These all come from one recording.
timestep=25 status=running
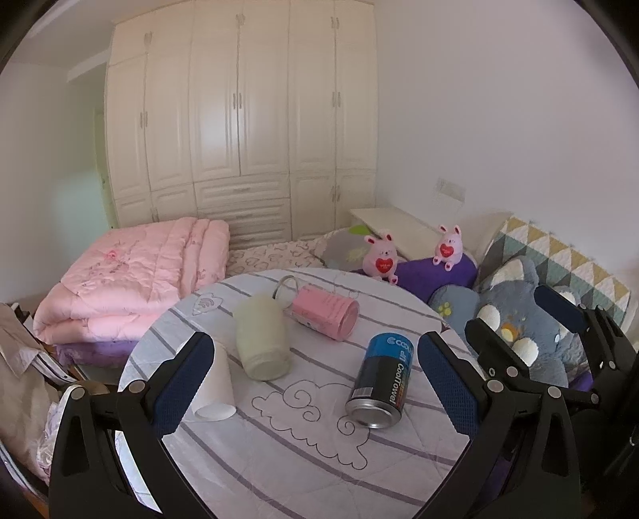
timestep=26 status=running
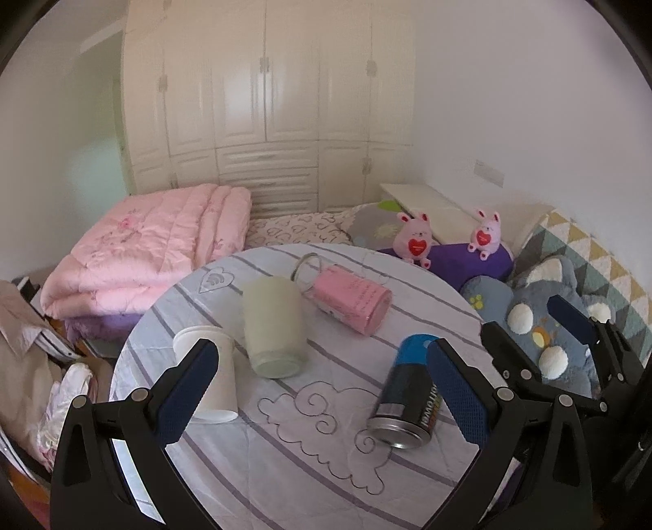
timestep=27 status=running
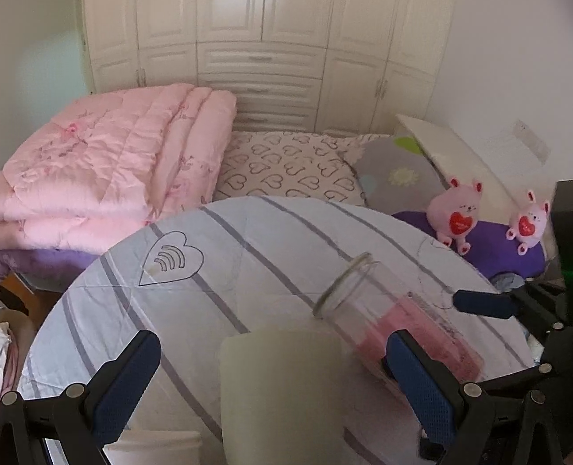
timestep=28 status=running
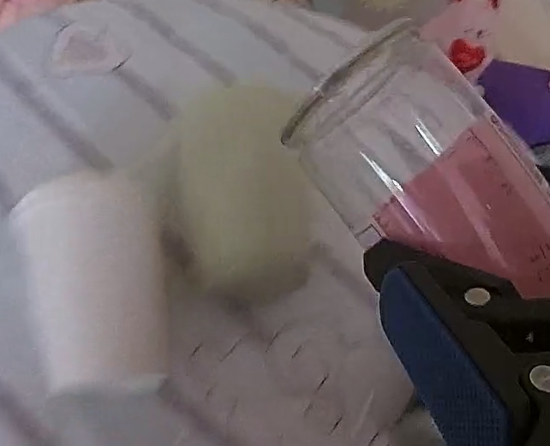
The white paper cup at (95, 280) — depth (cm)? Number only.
22.0
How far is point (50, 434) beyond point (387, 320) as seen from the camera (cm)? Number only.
10.3
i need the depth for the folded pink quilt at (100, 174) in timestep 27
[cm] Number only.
61.0
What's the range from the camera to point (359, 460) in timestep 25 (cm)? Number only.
19.9
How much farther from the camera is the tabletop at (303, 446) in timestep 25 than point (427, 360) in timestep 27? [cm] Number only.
13.6
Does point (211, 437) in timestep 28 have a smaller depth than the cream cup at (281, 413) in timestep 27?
No
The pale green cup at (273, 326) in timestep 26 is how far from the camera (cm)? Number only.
25.9
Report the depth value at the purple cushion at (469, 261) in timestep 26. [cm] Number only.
73.2
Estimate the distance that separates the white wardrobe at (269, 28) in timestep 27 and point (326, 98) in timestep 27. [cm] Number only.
59.0
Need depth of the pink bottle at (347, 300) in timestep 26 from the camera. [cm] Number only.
30.6
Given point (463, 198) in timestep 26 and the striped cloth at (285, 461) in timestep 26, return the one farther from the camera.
point (463, 198) in timestep 26
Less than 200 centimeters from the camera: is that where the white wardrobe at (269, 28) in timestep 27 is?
Yes
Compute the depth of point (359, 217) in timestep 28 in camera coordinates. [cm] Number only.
18.1
